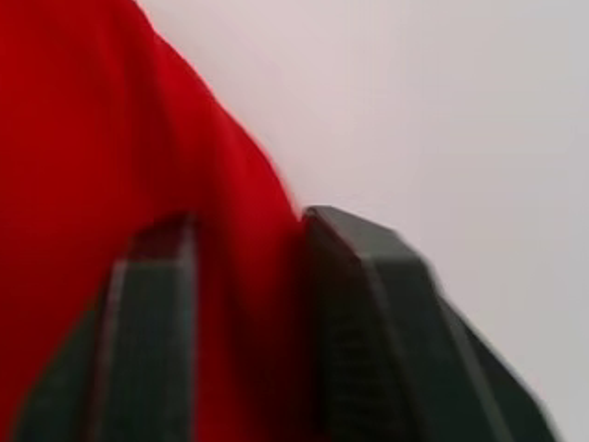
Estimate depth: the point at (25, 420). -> about 6.4cm
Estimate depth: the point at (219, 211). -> about 9.3cm
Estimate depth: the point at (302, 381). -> about 8.8cm
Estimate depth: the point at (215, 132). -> about 9.7cm
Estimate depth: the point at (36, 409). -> about 6.4cm
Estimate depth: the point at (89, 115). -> about 9.8cm
